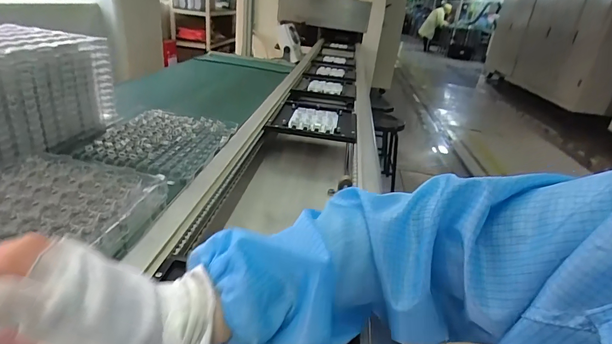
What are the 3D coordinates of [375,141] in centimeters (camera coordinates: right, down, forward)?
(48.4, -21.2, 251.5)

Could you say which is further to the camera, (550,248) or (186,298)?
(186,298)

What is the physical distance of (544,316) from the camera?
0.22 metres

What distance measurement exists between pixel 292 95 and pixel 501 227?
1023 mm

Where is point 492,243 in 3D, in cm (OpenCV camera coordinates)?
(14.1, 5.4, 27.2)

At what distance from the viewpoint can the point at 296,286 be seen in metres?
0.28

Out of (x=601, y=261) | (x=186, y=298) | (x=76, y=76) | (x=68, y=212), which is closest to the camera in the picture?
(x=601, y=261)

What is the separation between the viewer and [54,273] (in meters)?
0.21

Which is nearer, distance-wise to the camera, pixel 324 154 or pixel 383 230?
pixel 383 230

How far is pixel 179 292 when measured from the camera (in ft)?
0.87

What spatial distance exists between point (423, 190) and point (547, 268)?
0.415 ft

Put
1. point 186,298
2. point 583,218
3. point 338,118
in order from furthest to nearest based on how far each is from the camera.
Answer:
point 338,118
point 186,298
point 583,218

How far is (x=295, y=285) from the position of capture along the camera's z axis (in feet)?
0.92

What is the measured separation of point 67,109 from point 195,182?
0.29 metres

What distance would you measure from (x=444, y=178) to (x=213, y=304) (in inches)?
9.44

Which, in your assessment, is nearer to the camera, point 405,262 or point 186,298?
point 186,298

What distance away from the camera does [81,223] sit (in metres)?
0.41

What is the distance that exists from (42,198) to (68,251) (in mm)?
273

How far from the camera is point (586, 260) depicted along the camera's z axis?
208mm

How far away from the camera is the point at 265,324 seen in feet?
0.89

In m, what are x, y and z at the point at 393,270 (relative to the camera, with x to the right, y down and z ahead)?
(0.074, 0.083, 0.303)

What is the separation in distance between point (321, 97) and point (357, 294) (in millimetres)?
1084

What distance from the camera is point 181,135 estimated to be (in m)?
0.73
